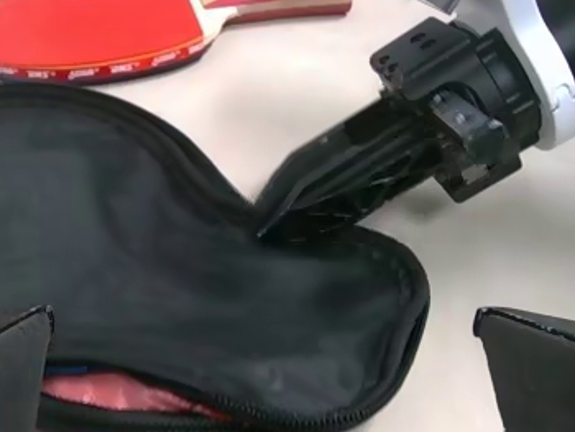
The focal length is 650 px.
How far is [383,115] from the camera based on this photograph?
9.96 inches

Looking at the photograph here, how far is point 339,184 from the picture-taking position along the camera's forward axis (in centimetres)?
25.5

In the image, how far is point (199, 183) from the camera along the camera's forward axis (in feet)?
0.940

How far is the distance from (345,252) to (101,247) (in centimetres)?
9.9

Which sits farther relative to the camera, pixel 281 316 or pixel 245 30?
pixel 245 30

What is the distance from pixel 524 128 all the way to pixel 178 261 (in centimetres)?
13.4

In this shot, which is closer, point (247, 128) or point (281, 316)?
point (281, 316)

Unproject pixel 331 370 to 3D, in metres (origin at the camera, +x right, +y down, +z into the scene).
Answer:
(0.014, 0.052, 0.216)

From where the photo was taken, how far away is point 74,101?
1.103 feet

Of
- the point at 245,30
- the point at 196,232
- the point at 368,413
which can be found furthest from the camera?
the point at 245,30

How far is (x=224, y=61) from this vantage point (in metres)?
0.403

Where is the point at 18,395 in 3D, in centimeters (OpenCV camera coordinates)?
(-3.6, 2.4, 8.2)

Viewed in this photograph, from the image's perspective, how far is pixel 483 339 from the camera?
0.108 m

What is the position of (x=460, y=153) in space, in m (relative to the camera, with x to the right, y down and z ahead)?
(0.059, -0.021, 0.233)

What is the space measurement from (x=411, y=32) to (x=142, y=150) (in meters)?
0.134

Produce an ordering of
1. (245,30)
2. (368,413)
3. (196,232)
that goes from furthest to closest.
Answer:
(245,30) → (196,232) → (368,413)

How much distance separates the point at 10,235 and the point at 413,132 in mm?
166

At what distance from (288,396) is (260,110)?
190mm

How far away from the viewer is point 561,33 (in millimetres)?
240

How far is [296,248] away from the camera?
0.263m

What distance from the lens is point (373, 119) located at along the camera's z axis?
0.256 m

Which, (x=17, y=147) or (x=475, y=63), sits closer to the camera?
(x=475, y=63)

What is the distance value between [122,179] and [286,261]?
90 millimetres
